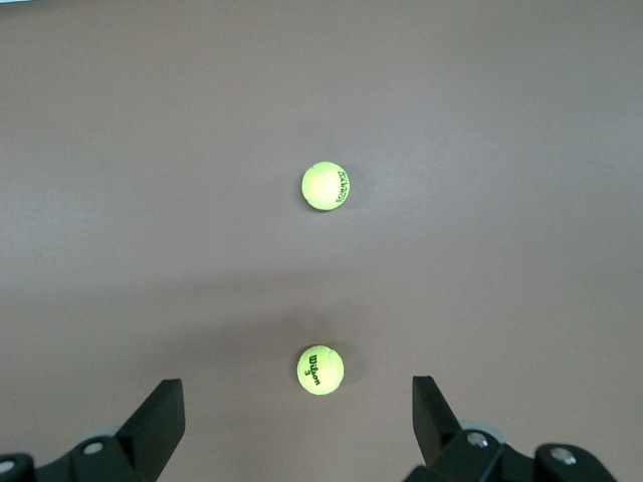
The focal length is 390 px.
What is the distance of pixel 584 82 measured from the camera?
1.888ft

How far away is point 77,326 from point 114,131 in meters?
0.305

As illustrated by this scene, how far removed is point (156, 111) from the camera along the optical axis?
0.576 m

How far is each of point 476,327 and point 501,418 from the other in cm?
15.2

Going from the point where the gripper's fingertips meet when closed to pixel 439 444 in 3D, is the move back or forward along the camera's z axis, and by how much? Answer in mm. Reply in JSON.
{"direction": "back", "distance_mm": 48}

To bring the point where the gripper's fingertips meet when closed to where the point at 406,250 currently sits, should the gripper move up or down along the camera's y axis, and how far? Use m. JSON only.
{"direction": "up", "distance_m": 0.048}

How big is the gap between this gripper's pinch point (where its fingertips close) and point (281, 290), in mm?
432

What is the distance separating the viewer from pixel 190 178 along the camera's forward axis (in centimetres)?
58.2

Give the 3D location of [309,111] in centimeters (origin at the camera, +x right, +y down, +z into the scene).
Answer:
(-2.1, -19.4, 57.6)

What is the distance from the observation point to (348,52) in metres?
0.571

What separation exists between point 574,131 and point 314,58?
15.88 inches

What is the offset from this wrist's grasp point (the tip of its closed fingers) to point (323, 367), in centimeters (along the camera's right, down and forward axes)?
(1.0, 11.3, 37.5)

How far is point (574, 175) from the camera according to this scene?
22.97 inches

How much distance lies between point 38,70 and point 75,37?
0.074m

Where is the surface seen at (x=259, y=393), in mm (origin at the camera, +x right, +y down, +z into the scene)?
(-100, 234, 602)

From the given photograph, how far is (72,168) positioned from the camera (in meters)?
0.580

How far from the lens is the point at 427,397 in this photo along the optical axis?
130 mm

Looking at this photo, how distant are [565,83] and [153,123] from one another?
61.8 cm

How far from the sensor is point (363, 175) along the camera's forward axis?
0.583 m

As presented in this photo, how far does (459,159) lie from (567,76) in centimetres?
20.1

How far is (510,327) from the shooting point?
59.7 centimetres

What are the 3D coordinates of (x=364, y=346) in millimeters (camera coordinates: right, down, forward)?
(62, 161, 598)
